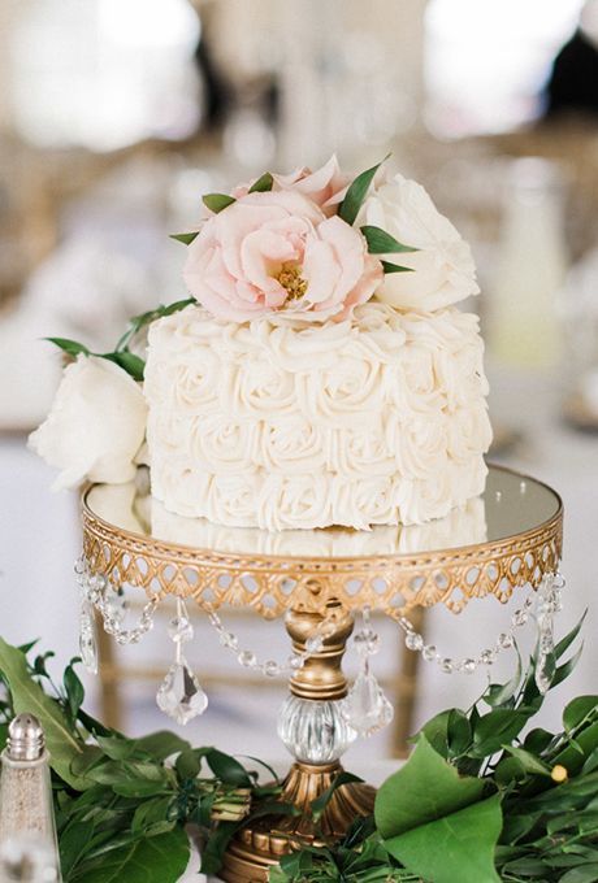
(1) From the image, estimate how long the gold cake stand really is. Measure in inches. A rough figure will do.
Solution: Probably 10 inches.
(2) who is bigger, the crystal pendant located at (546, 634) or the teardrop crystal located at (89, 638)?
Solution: The crystal pendant.
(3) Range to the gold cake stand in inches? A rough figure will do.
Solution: Close to 43 inches.
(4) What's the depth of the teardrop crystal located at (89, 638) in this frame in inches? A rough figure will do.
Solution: It's about 46 inches away.
